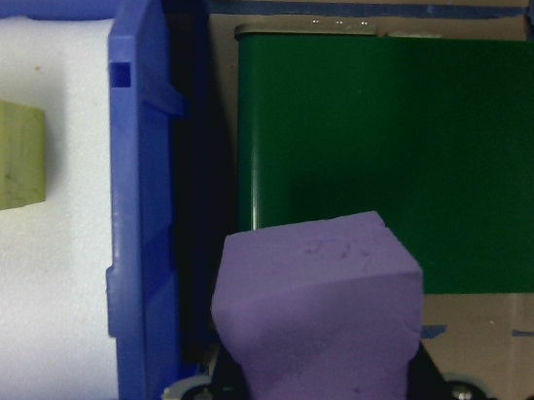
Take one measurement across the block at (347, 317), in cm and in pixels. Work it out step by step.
True size ≈ 6.0 cm
Edges: (212, 317), (421, 317)
Size in the image = 421 - 212 = 209 px
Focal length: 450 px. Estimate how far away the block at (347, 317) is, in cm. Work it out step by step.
Depth = focal length × true size / size in the image = 450 × 6.0 / 209 = 12.9 cm
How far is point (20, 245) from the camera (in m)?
0.293
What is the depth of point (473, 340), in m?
0.339
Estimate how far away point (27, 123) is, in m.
0.270
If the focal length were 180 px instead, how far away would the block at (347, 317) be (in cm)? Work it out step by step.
Depth = focal length × true size / size in the image = 180 × 6.0 / 209 = 5.2 cm
